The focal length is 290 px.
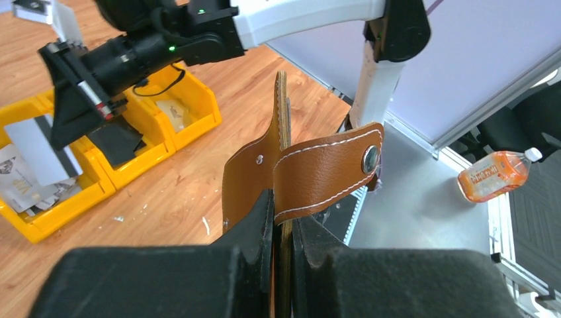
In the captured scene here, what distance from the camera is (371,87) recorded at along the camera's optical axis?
0.456 m

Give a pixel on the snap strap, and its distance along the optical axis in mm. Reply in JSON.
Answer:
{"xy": [327, 173], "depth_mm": 98}

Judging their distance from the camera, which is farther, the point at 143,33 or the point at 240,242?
the point at 143,33

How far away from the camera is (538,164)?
3.080m

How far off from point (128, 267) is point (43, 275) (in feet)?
1.600

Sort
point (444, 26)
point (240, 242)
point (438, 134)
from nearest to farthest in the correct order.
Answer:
point (240, 242) < point (444, 26) < point (438, 134)

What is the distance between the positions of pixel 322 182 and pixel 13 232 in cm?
50.1

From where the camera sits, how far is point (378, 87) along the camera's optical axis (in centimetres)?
45.5

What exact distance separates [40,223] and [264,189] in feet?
1.336

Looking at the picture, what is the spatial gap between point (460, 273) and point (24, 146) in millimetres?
482

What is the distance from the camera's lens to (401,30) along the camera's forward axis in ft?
1.150

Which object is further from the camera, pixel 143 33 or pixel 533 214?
pixel 533 214

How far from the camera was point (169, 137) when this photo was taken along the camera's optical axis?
0.507 metres

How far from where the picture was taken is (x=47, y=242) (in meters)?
0.402

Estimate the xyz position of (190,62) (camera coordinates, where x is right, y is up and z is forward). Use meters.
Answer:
(-0.117, 0.122, 0.349)

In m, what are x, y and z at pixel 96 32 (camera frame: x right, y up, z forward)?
(-0.428, 0.294, 0.640)

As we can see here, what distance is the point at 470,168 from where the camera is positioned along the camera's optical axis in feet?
2.689

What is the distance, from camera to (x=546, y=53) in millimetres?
636
